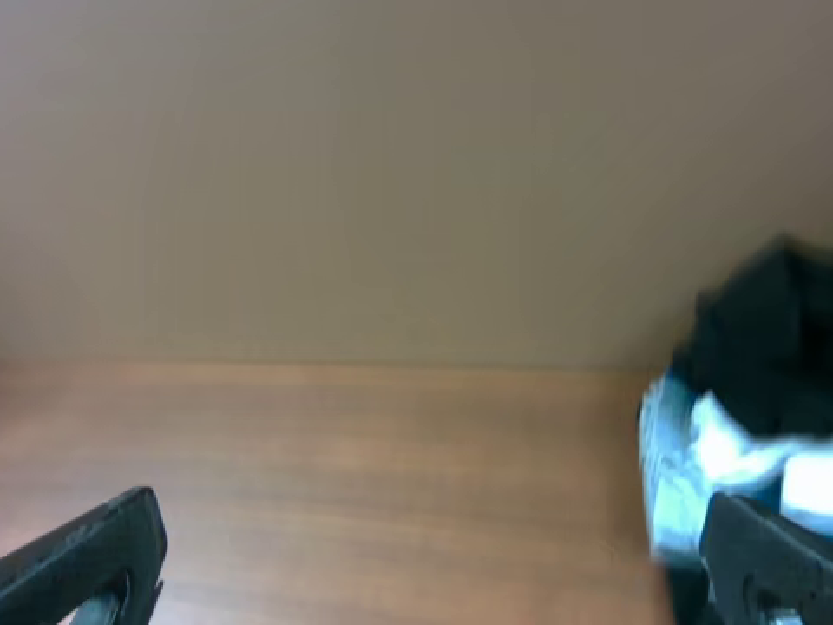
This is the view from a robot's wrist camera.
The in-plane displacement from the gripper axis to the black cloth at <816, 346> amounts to 24.4 cm right and 10.4 cm down.
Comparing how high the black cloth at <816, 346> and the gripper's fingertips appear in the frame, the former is higher.
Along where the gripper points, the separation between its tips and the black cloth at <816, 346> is 25.7 cm.
